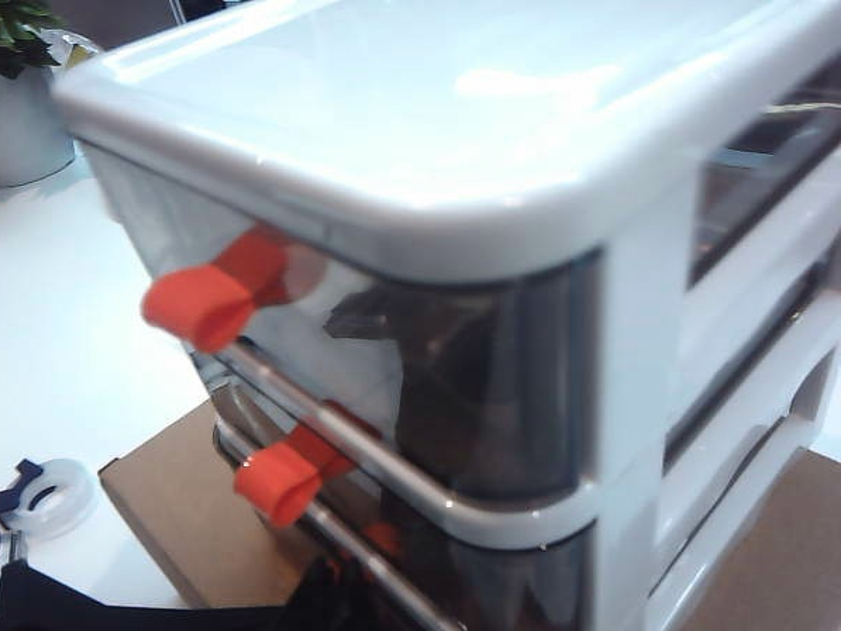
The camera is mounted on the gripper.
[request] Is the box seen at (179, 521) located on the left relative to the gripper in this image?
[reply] Yes.
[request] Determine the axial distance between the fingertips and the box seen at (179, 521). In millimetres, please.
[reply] That'd be 103 millimetres.
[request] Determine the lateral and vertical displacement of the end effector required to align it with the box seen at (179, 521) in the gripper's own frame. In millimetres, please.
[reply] Move the gripper 74 millimetres left and 101 millimetres down.
